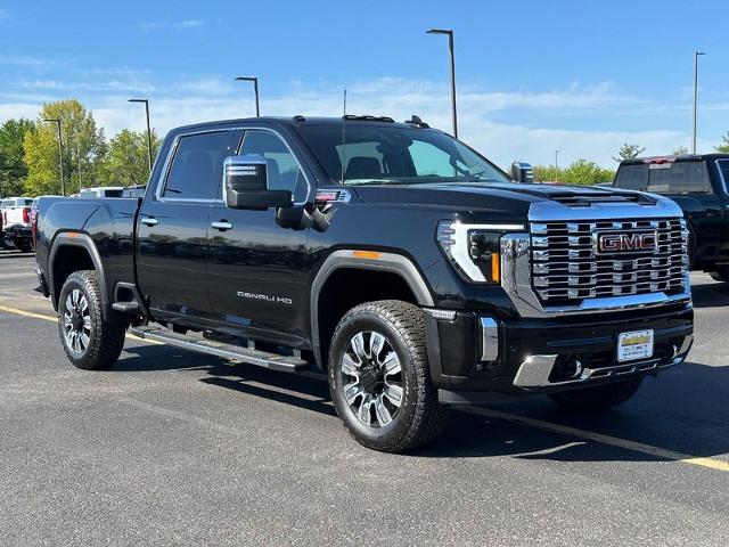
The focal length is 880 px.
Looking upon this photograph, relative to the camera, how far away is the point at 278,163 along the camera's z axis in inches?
234

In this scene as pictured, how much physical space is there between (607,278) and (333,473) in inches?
71.2

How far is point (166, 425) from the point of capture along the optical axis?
5.74 meters

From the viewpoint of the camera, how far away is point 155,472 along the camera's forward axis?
15.5 feet

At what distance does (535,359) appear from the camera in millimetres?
4492

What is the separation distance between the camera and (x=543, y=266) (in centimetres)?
454

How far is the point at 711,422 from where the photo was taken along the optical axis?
5.73 m

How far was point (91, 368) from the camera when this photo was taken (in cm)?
767

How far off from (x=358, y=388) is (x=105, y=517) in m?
1.67

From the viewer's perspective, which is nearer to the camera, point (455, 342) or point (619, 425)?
point (455, 342)

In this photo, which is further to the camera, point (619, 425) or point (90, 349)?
point (90, 349)

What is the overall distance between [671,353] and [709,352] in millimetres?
3416

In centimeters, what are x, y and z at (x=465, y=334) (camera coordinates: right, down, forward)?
(52, 31, 451)

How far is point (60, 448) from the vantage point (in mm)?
5230

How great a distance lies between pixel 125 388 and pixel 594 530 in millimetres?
4294

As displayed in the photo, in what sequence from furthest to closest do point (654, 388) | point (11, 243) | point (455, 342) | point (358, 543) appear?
point (11, 243)
point (654, 388)
point (455, 342)
point (358, 543)

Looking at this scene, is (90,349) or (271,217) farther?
(90,349)

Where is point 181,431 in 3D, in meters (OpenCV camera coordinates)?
(-1.16, 1.00, 5.59)

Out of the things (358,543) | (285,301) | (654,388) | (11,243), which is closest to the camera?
(358,543)

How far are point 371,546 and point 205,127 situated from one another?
13.1 feet

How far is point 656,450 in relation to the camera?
16.6 ft

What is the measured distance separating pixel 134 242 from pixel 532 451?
11.8ft

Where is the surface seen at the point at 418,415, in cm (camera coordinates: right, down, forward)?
(29, 77, 477)
